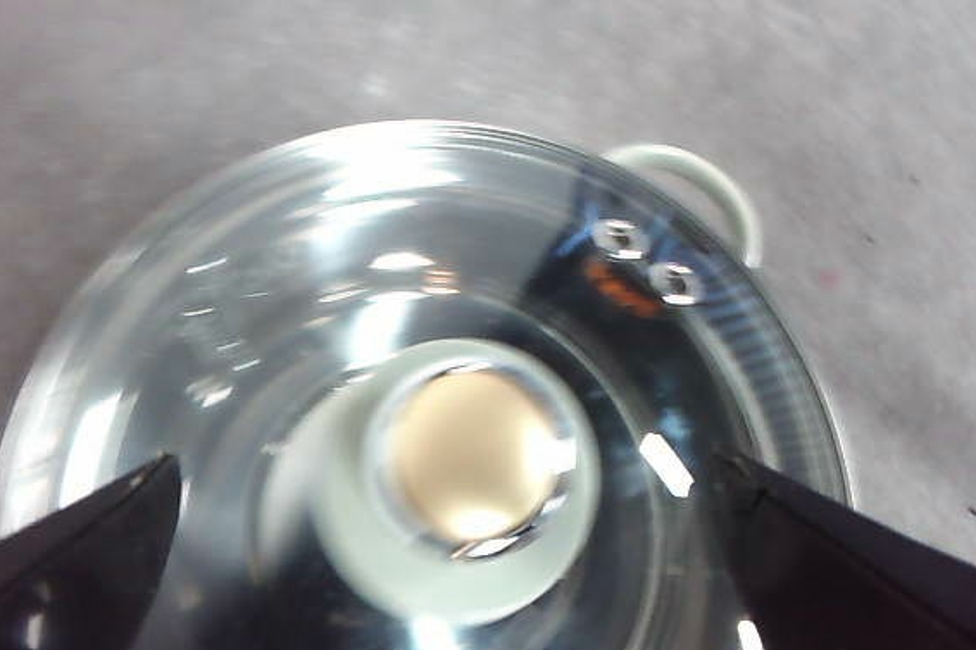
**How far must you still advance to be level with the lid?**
The forward distance from the fingertips along the gripper's axis to the lid is 7.2cm.

